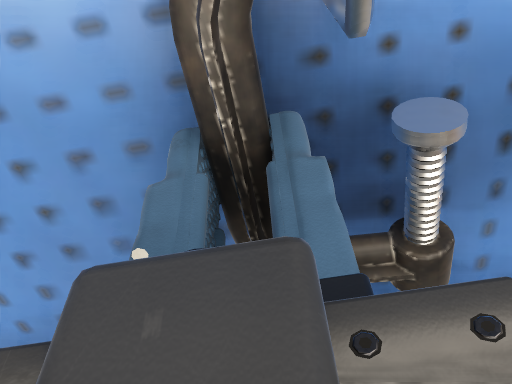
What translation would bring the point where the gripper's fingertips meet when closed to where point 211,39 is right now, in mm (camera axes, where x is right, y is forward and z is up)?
(-7, -43, 25)

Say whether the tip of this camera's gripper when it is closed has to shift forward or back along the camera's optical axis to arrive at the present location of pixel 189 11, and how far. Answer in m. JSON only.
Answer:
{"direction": "back", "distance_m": 0.042}

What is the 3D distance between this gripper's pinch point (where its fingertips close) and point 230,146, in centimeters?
2.3

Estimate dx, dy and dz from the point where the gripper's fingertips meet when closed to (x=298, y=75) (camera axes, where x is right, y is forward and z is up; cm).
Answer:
(2.0, 1.0, 3.0)

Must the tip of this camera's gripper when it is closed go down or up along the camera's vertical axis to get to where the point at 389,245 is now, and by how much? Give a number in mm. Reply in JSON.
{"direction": "down", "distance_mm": 33}

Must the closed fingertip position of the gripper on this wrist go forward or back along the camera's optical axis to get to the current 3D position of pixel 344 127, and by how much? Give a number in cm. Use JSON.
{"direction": "forward", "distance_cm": 2.5}

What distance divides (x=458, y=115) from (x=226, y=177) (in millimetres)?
74

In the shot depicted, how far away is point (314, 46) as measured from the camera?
6.36 inches

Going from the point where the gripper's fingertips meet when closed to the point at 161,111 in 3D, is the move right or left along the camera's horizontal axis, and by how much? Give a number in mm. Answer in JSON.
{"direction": "left", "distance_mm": 32}

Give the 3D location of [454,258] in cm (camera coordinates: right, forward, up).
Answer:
(10.3, 23.3, -3.4)

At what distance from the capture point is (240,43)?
0.12 metres

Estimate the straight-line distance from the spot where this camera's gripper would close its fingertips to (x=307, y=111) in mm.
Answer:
37

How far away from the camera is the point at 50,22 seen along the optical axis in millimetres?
153

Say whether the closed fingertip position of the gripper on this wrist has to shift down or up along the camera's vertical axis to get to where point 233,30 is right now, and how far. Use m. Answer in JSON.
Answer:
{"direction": "up", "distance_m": 0.029}

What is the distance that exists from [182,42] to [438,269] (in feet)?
0.39

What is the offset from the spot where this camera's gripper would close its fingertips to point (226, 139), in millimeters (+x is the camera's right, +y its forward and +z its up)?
(-4, -25, 2)

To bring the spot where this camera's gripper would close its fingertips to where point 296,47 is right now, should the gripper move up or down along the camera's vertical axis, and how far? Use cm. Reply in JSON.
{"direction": "up", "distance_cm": 3.9}

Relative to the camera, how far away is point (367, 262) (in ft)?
0.56

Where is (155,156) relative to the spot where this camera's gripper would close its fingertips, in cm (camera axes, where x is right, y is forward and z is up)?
(-3.7, 3.0, 0.1)

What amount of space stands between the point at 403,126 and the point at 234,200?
0.196 ft
